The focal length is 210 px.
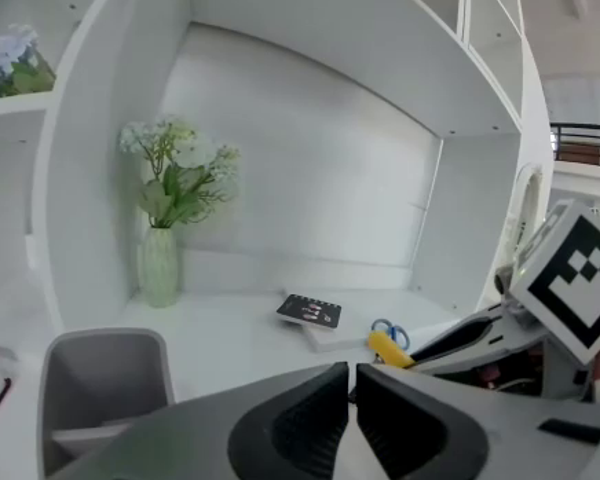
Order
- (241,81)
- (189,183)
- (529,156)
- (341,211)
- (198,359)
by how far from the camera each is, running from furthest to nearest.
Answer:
(529,156), (341,211), (241,81), (189,183), (198,359)

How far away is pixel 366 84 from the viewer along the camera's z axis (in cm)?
41.1

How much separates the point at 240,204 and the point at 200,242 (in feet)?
0.35

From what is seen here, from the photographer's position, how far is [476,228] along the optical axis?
39.6 cm

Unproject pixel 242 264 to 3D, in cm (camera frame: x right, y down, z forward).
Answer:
(-11.4, 4.8, 41.8)

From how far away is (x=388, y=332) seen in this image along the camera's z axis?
299 mm

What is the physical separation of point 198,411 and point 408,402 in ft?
0.23

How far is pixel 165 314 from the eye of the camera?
0.30m

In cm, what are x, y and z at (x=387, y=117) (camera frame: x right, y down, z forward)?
(20.7, -32.1, 46.4)

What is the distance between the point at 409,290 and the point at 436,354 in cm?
46.5

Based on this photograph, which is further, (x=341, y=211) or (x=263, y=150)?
(x=341, y=211)

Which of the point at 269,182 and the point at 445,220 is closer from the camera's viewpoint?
the point at 269,182

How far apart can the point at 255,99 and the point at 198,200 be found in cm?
22.9

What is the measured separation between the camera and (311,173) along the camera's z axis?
1.459 ft

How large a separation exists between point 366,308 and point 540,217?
1.77m

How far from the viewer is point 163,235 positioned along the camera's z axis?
11.78 inches

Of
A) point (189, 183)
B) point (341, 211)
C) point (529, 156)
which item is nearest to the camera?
point (189, 183)

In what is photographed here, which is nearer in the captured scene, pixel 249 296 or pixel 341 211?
pixel 249 296

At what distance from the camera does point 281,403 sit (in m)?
0.06

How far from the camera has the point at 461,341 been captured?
0.455 feet

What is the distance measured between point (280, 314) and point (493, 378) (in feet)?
0.94

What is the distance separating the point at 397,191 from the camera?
1.704ft

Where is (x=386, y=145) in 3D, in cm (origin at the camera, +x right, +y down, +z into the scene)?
(20.8, -24.9, 48.0)
